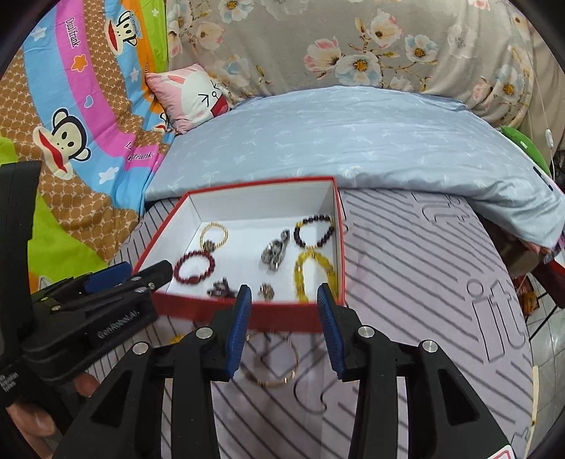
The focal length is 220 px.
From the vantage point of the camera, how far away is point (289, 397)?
0.16 metres

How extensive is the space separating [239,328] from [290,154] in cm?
39.1

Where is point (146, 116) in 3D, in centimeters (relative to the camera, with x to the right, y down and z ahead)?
(-52.3, -46.0, 61.5)

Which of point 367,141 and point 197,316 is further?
point 367,141

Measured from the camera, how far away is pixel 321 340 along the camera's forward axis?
0.19 metres

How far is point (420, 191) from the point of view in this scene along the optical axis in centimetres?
32.2

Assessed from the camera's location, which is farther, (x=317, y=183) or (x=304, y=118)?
(x=304, y=118)

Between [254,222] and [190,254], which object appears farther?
[254,222]

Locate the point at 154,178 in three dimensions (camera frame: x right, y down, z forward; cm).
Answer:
(-33.0, -15.0, 47.6)

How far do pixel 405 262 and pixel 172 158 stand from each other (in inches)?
24.73

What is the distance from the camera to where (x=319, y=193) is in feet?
0.97

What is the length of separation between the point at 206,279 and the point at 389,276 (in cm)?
22.4

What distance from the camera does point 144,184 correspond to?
0.45 meters

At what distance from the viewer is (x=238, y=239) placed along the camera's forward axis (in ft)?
1.03

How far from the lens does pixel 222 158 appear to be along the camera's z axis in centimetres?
46.4

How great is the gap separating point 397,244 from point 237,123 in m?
0.67

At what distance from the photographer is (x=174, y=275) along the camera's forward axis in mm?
277
